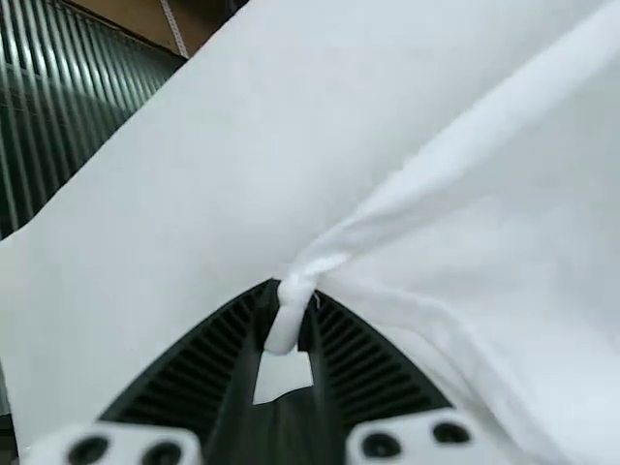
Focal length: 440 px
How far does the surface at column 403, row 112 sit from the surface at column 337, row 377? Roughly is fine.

about 22 centimeters

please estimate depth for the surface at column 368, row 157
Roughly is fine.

about 29 centimeters

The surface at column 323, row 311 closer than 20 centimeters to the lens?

yes

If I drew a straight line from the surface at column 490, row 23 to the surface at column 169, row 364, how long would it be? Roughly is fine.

about 26 centimeters

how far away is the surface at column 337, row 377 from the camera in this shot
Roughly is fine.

about 9 centimeters

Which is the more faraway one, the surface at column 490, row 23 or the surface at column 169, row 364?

the surface at column 490, row 23

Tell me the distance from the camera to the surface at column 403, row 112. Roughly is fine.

about 28 centimeters

